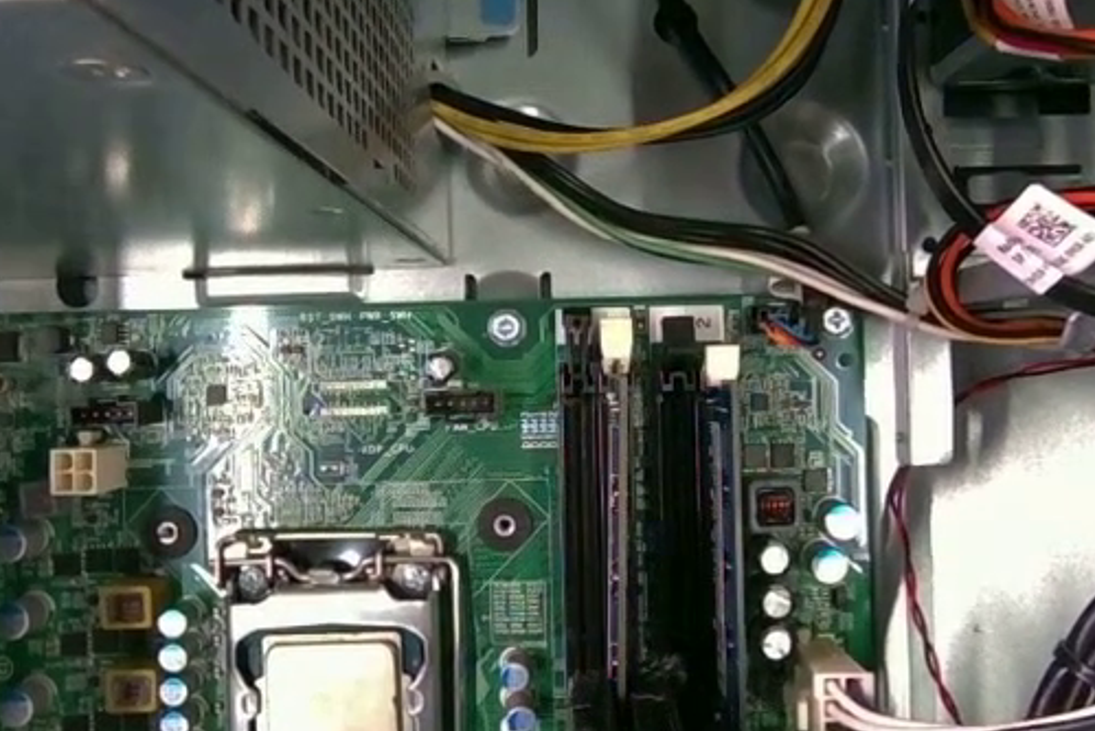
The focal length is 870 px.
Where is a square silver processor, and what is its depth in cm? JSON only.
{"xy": [332, 729], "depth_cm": 18.6}
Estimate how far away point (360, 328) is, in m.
0.19
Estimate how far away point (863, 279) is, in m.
0.18
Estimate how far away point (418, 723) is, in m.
0.19
